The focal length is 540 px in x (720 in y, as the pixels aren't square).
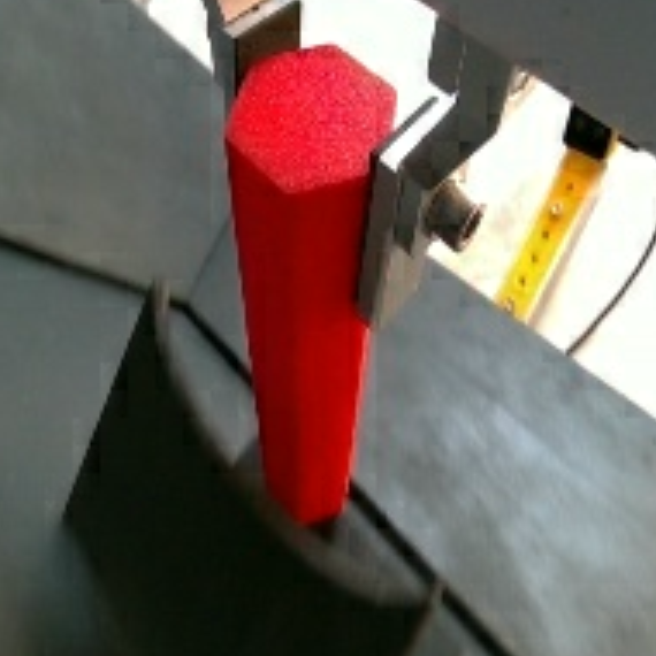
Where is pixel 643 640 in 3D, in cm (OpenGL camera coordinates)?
(18.6, -13.8, -33.0)

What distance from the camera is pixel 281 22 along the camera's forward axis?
0.438ft

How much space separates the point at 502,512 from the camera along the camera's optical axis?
0.37 metres

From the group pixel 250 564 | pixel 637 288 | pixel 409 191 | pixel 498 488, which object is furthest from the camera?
pixel 637 288

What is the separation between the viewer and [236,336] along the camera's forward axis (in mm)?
461

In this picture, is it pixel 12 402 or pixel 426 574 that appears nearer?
pixel 12 402

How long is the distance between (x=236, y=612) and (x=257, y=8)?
121 millimetres

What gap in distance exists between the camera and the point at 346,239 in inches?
4.77

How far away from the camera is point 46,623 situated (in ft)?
0.50

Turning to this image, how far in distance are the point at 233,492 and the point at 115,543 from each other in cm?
5.3

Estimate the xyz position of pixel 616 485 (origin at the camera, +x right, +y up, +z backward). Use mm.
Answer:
(199, -82, -389)

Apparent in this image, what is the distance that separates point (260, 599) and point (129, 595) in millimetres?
54

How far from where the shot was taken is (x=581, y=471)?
0.40 metres

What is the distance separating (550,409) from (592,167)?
0.20m

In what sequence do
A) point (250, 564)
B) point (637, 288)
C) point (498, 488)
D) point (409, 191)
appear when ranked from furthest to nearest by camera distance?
point (637, 288), point (498, 488), point (250, 564), point (409, 191)

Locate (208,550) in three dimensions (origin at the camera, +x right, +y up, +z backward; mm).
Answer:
(-36, -50, -158)

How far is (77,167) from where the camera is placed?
15.81 inches

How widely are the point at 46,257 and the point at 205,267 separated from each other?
16.4cm

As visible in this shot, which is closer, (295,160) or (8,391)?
(295,160)

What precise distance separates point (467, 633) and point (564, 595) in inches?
2.54

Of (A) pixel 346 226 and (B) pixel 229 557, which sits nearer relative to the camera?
(A) pixel 346 226

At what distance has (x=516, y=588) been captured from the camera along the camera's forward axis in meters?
0.34

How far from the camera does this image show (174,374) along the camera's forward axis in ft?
0.57
